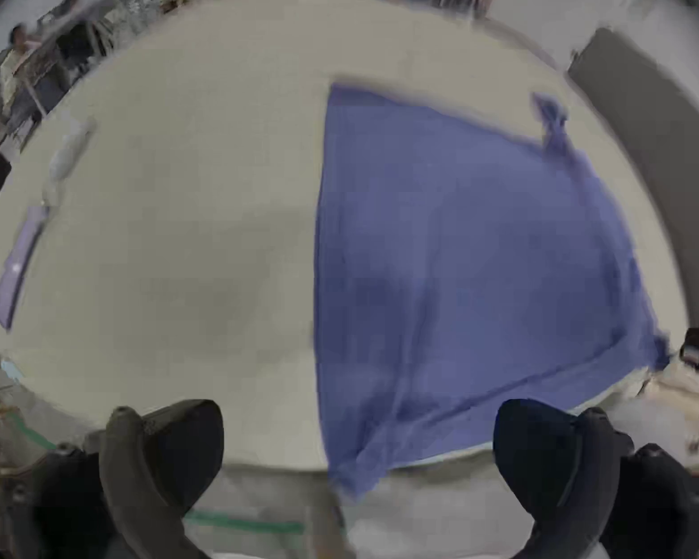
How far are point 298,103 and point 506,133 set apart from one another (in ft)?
1.02

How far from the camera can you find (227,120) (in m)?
0.23

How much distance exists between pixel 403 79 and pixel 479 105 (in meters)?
0.13

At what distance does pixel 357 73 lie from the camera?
27.6 centimetres

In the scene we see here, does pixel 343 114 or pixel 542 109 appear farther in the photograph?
pixel 542 109

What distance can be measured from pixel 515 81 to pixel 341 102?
0.50 m

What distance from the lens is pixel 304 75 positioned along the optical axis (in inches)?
10.26

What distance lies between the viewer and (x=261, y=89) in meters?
0.24

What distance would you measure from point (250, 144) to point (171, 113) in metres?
0.14

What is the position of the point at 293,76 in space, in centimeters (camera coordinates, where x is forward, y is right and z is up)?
(25.7, -7.5, 26.4)

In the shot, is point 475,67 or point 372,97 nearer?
point 372,97

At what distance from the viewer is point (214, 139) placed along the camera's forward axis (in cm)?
22.4

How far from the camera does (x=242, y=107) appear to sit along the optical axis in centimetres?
23.2

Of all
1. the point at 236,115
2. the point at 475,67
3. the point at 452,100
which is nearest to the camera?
the point at 236,115

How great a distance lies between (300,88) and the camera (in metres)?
0.25

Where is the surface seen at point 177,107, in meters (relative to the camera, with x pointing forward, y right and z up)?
(0.223, -0.218, 0.215)

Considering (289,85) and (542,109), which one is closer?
(289,85)

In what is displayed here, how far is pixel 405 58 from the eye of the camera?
0.32 meters

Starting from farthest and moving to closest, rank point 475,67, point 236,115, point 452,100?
1. point 475,67
2. point 452,100
3. point 236,115

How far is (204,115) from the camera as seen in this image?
0.23 metres

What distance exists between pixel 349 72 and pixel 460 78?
20.8cm

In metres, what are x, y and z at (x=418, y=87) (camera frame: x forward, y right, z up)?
(0.285, 0.095, 0.272)

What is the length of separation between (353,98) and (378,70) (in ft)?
0.32
